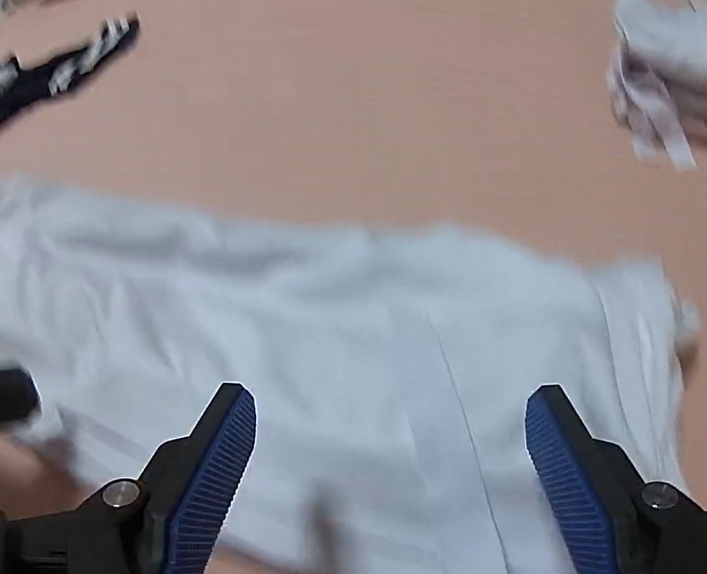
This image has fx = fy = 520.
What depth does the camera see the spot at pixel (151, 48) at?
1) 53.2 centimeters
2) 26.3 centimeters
1
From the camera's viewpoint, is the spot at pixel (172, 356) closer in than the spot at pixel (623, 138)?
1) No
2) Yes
2
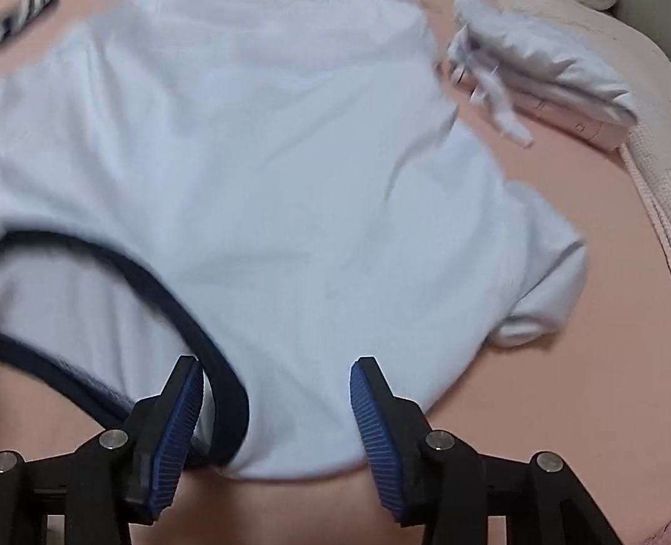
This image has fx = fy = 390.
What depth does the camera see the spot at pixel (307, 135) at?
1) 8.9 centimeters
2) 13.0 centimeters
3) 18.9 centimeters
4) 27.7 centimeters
3
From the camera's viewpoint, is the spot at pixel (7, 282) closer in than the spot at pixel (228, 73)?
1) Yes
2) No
1
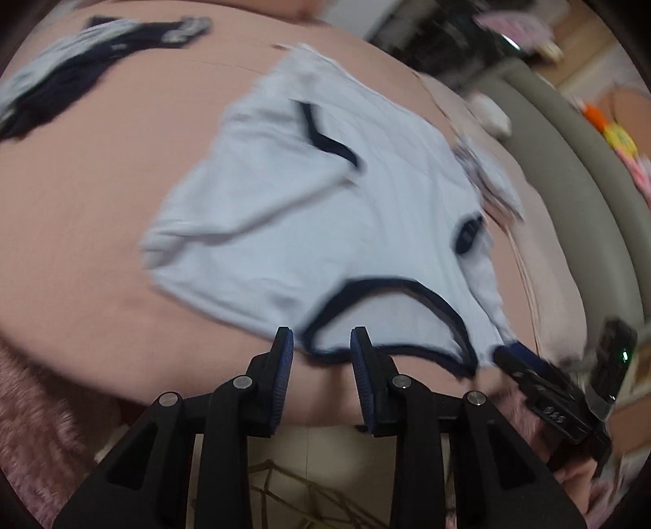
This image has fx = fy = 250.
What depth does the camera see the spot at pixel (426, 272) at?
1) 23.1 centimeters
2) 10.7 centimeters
1
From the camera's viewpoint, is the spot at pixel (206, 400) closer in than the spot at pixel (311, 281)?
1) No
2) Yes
2
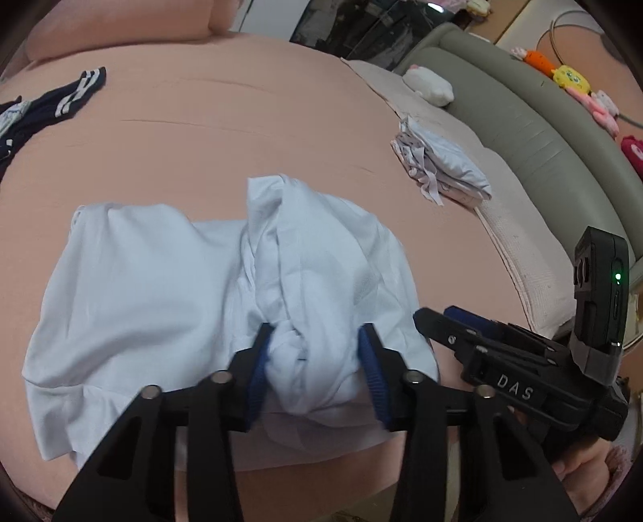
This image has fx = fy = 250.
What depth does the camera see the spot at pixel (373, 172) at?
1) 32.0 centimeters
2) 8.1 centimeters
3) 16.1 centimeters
1
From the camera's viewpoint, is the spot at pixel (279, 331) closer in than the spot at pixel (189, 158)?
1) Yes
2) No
1
